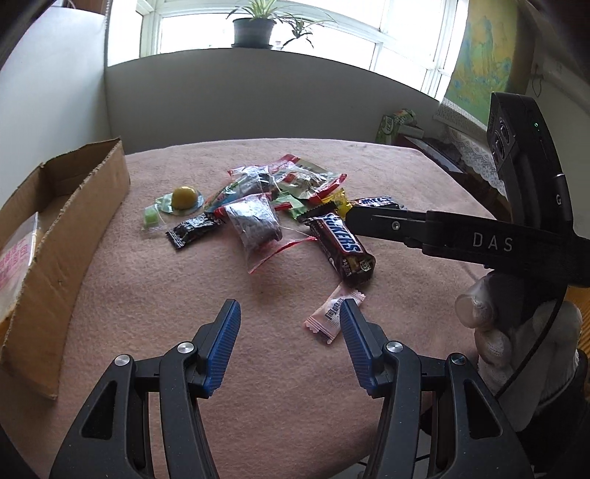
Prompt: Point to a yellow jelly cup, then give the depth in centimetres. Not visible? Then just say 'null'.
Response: 183,198, 20 cm

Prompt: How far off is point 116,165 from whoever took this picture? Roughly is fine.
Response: Approx. 17 cm

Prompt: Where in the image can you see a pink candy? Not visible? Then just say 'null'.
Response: 333,314

